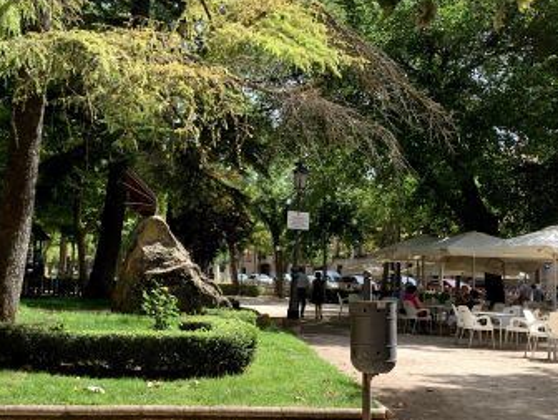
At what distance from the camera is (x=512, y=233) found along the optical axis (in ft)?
94.3

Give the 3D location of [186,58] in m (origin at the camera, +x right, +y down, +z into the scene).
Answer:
(-1.22, -1.98, 10.27)

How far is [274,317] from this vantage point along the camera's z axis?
25221 millimetres

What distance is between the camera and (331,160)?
24.6m

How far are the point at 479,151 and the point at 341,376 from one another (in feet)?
45.1

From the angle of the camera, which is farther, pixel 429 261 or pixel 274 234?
pixel 274 234

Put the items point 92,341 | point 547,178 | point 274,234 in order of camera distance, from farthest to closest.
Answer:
1. point 274,234
2. point 547,178
3. point 92,341

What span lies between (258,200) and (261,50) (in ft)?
111

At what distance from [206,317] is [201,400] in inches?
144

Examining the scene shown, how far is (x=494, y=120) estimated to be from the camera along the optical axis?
2244cm

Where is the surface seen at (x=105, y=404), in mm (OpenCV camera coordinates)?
(-1711, 1917, 7578)

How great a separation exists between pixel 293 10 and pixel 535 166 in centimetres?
1802

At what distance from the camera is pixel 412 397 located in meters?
10.1

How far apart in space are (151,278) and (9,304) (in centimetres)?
395

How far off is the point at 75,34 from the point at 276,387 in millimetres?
4615

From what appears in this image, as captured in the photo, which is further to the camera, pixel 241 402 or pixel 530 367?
pixel 530 367

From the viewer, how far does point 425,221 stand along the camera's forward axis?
126 ft

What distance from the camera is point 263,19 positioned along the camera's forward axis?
10707 millimetres

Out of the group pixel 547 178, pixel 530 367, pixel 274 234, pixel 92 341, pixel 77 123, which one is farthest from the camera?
pixel 274 234

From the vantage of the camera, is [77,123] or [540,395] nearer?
[540,395]

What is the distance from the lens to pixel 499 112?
73.2 feet

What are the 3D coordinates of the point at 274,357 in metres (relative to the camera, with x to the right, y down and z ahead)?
(-0.07, 2.16, 11.45)

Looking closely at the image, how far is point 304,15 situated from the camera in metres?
11.3
